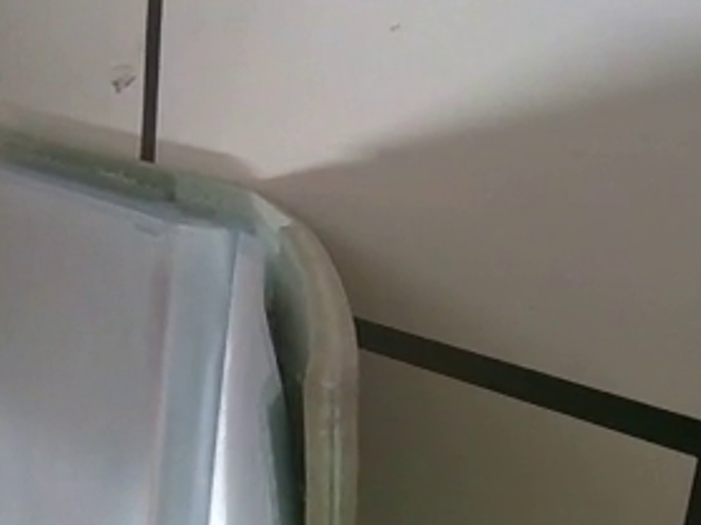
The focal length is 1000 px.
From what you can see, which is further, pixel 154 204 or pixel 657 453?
pixel 154 204

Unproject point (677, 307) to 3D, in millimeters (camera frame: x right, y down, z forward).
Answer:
(34, 5, 104)

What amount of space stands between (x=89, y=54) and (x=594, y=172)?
0.098 meters

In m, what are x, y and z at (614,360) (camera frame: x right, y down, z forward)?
(0.029, 0.011, 0.109)

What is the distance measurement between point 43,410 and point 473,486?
0.077m

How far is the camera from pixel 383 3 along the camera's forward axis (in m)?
0.129

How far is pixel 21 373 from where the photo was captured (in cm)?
16.6

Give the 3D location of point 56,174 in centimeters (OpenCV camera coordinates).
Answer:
(-4.7, -1.4, 16.0)

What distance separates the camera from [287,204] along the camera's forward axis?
14.3 centimetres

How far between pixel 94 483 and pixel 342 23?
0.257 feet

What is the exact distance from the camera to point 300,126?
0.459 ft

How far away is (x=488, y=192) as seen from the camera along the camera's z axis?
12.0cm

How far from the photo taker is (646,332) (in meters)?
0.107

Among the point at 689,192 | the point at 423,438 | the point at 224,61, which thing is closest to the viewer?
the point at 689,192

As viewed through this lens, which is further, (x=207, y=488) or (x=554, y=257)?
(x=207, y=488)

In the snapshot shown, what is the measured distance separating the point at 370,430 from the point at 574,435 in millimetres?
31

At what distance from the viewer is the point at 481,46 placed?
120 mm

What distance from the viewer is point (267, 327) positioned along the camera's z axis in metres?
0.131

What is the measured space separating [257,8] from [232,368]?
51 mm

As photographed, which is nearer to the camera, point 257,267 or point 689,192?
point 689,192

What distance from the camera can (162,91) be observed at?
16.0 cm

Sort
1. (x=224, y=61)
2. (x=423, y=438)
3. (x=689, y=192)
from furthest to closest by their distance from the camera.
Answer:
(x=224, y=61) > (x=423, y=438) > (x=689, y=192)
